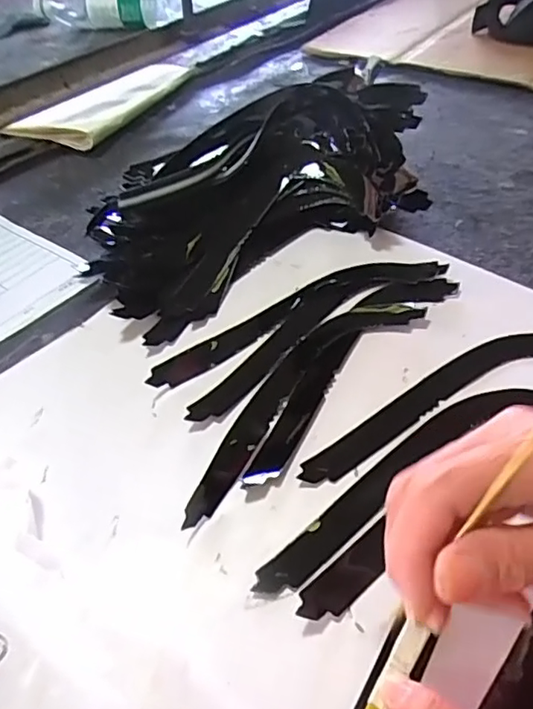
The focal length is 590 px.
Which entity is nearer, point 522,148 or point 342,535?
point 342,535

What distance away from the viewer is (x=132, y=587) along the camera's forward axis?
263 mm

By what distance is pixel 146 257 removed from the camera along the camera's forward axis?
16.02 inches

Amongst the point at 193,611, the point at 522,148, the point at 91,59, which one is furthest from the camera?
the point at 91,59

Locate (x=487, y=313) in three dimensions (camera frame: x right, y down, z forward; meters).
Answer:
(0.146, -0.027, 0.391)

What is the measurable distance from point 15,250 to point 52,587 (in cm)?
33.1

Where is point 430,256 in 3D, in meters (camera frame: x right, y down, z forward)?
(0.120, -0.072, 0.432)

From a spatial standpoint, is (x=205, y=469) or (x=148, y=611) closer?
(x=148, y=611)

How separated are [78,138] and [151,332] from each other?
32.2cm

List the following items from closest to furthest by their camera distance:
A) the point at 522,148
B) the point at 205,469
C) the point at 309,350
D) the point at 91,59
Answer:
1. the point at 205,469
2. the point at 309,350
3. the point at 522,148
4. the point at 91,59

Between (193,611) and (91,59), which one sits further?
(91,59)

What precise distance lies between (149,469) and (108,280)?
0.508ft

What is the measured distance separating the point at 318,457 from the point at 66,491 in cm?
13.6

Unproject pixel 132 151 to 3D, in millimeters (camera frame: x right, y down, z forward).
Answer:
(-143, -216, 618)

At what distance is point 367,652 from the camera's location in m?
0.250

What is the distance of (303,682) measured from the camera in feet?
0.790

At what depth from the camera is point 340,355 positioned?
370mm

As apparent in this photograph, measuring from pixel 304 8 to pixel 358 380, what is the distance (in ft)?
2.533

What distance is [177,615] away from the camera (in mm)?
254

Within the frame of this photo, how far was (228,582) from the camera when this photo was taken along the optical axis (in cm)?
27.1

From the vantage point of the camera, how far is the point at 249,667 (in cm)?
24.1

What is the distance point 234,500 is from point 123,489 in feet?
0.197

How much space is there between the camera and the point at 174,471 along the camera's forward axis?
0.319 meters
